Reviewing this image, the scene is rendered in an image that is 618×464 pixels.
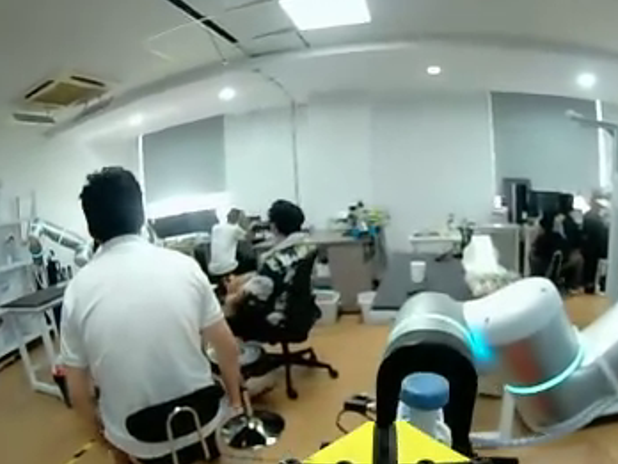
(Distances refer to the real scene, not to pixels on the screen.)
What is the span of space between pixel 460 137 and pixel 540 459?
415.6 cm

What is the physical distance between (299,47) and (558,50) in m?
2.450

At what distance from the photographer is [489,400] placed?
1840 millimetres

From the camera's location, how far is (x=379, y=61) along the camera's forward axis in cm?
349.9

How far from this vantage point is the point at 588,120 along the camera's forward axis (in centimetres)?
152.3

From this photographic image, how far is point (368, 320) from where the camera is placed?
3.401m

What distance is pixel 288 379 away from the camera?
2.254 metres

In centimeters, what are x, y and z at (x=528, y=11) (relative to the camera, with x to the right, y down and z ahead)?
(158.6, -183.1, 224.3)

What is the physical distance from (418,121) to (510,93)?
4.503 ft

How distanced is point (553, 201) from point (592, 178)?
3.663 ft

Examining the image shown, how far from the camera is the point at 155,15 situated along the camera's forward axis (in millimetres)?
2230

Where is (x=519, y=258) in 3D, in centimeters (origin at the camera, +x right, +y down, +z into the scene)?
(247.9, 27.2, 397.7)

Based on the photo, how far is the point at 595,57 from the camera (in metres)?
2.593

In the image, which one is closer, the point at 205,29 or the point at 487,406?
the point at 487,406

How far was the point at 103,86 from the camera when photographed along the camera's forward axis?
11.007 feet

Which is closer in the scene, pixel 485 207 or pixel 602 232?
pixel 602 232

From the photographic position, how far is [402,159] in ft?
15.645

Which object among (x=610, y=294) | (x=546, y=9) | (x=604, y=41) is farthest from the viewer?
(x=604, y=41)

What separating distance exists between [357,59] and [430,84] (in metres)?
1.324

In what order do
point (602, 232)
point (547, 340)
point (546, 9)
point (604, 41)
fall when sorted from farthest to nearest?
point (602, 232), point (604, 41), point (546, 9), point (547, 340)

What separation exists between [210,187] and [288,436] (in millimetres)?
4286

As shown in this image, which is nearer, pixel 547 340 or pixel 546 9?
pixel 547 340

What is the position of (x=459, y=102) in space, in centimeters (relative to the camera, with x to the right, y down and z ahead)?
(189.3, -177.5, 451.5)
